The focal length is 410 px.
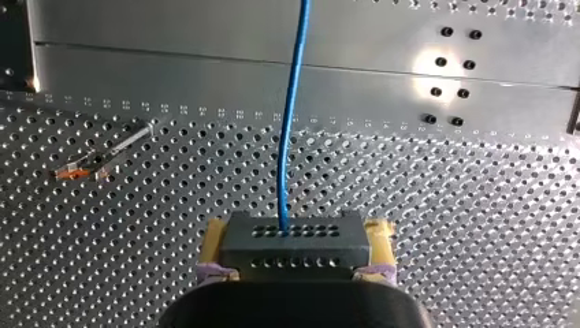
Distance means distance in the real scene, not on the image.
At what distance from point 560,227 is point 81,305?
1.942ft

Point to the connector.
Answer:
[296,237]

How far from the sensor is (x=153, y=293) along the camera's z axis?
50.9 cm

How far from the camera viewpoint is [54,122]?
0.446 m

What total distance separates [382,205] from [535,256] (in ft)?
0.672

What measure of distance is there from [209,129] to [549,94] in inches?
14.58

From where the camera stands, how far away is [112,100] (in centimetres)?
43.8

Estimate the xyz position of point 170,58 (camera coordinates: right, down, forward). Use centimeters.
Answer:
(-12.5, -12.1, 42.7)

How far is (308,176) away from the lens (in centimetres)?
47.6

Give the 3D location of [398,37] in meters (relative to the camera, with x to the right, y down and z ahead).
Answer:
(0.110, -0.143, 0.427)

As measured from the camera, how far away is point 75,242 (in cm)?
48.6

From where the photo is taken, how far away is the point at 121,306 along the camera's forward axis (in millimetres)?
514

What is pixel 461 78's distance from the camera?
1.450ft

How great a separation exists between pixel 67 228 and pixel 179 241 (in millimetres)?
128

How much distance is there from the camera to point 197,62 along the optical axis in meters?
0.428
